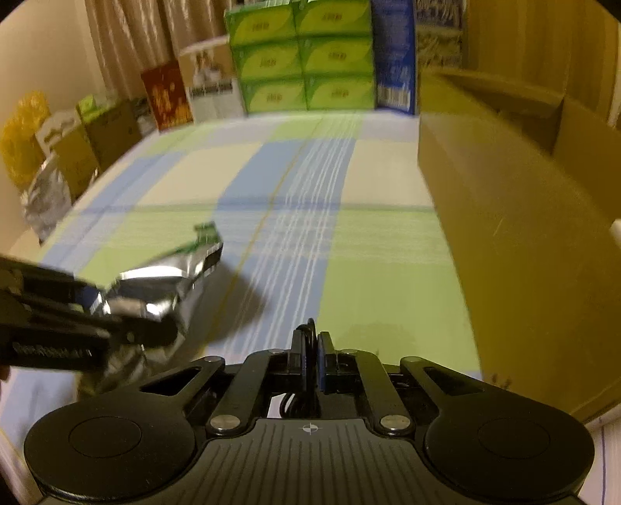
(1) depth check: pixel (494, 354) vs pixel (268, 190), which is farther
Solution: pixel (268, 190)
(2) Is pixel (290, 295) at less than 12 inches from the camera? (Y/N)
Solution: Y
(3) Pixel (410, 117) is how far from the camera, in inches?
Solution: 18.5 inches
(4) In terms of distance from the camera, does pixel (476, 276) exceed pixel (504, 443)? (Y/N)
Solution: Y
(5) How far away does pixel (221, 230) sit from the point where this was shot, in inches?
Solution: 11.6 inches
